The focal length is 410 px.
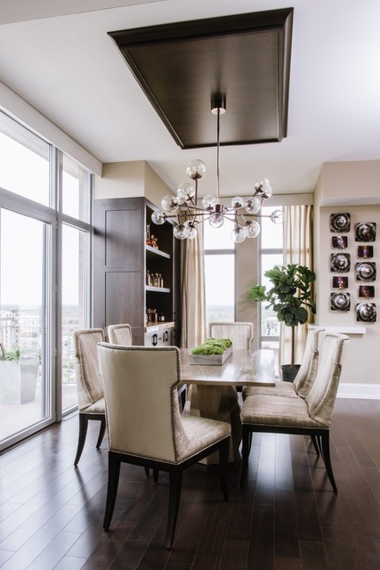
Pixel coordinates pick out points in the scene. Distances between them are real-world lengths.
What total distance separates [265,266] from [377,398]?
2.57 metres

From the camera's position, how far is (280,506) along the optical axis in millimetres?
2402

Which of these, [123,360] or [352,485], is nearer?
[123,360]

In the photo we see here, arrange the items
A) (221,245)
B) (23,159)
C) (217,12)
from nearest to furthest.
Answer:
(217,12) → (23,159) → (221,245)

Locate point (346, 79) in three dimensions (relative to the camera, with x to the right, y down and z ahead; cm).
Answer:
(118, -155, 309)

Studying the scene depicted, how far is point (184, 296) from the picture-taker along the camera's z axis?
6.75 m

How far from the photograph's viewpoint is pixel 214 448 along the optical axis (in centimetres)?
234

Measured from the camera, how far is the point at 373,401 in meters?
5.07

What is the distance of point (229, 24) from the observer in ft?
7.91

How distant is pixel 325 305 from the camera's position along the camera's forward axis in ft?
17.7

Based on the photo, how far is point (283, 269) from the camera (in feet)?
19.1

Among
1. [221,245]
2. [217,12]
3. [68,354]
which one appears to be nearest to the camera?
[217,12]

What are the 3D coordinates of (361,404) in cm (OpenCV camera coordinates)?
(205, 143, 488)

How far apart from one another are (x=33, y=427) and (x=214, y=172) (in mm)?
3738

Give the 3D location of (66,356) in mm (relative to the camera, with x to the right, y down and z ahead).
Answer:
(-1404, 813, 4645)

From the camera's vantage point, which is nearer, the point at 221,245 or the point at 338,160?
the point at 338,160

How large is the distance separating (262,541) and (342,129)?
3.61 m

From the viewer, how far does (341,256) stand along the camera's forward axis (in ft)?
17.6

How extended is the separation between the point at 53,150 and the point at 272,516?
3.70 m

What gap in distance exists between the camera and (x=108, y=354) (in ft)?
6.94

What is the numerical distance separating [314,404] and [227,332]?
1.90 meters

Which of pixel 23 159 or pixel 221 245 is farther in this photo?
pixel 221 245

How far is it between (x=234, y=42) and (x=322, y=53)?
68cm
